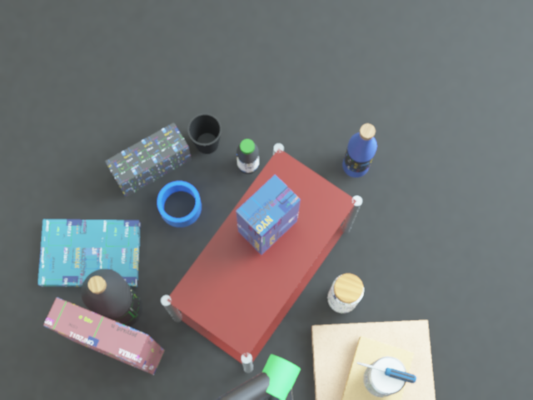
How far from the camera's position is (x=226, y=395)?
4.534ft

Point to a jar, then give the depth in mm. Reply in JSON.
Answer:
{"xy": [345, 292], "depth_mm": 1791}

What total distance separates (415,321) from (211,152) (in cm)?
58.8

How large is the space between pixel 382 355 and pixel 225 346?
0.335 meters

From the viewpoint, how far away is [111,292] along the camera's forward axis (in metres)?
1.653

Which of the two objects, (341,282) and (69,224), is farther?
(69,224)

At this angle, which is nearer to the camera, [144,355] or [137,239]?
[144,355]

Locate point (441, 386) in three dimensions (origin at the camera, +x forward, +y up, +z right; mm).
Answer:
(1879, -397, 374)

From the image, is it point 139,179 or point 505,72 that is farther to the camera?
point 505,72

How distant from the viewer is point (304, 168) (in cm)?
174.4

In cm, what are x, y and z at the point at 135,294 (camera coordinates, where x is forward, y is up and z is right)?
(182.9, -19.6, -27.2)

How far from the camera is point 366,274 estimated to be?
1.941 meters

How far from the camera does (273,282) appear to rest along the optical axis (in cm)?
168.4

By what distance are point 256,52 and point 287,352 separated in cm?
70.4

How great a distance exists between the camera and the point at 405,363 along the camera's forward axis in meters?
1.827

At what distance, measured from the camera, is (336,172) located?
6.569ft

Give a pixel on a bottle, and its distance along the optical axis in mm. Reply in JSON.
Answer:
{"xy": [247, 157], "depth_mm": 1899}

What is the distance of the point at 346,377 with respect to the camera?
1.850m

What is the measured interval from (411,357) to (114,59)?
0.961 m
